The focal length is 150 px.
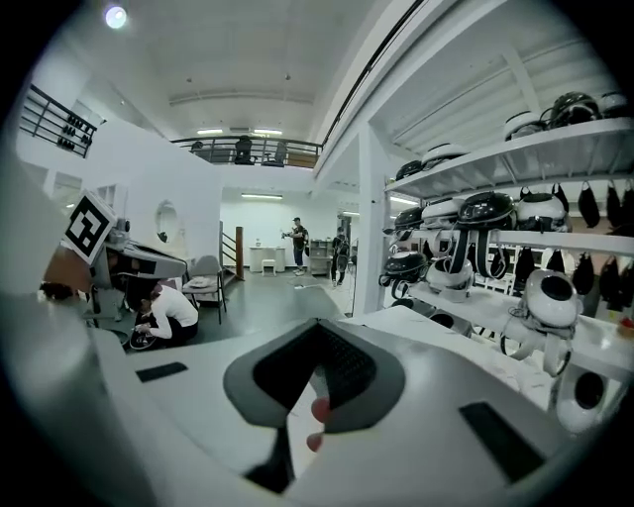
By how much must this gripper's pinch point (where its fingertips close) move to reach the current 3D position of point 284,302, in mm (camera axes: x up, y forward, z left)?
(-880, 2369, 592)

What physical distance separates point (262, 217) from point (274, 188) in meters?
1.011

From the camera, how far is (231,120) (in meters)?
4.486

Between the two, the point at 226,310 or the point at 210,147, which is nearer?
the point at 226,310

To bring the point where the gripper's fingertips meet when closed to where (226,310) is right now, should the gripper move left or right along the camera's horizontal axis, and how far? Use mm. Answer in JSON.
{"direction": "left", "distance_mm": 1350}

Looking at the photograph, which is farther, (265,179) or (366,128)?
(265,179)

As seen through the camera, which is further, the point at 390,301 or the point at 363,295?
the point at 390,301

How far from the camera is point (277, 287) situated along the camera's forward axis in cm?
318.2

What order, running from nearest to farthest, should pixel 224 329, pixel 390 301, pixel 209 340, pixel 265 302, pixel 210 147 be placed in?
pixel 209 340 < pixel 224 329 < pixel 390 301 < pixel 265 302 < pixel 210 147

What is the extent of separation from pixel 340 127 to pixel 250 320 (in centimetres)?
295.4

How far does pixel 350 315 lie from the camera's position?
2.524m

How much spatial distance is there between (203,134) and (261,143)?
14.570 feet

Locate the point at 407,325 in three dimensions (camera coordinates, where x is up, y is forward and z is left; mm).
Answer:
(-311, 519, -356)

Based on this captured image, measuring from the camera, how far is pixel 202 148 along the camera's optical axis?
3129 mm

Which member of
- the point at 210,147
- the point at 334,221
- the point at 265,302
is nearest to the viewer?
the point at 265,302

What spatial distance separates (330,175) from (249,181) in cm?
216.6

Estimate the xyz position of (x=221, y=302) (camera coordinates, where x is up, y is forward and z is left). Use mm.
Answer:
(-848, 2043, 1539)

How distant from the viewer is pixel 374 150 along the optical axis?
1.294 meters

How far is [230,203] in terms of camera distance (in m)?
4.269

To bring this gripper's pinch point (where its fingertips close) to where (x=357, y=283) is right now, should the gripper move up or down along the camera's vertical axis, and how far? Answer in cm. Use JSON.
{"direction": "down", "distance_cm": 33.1}

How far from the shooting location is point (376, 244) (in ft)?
4.484

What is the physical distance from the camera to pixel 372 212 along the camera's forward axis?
52.51 inches

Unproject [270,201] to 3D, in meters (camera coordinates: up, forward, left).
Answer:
(1.517, 4.595, 1.562)

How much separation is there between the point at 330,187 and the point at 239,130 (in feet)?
17.284

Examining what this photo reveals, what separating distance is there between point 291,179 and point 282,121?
3.523 m

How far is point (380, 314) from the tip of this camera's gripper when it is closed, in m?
0.645

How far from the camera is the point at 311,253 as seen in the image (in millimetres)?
5103
